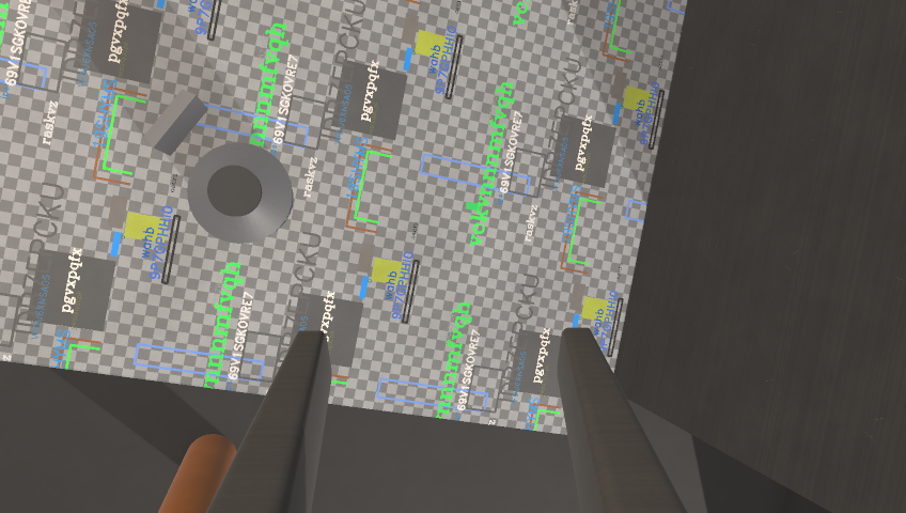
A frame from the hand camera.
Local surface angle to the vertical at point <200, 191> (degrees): 35 degrees
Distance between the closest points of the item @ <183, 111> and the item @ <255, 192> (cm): 3.3 cm
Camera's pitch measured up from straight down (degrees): 13 degrees
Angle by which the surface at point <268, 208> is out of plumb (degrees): 35 degrees
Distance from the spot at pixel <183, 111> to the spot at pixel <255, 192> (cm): 11.2 cm
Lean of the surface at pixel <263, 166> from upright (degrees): 35 degrees
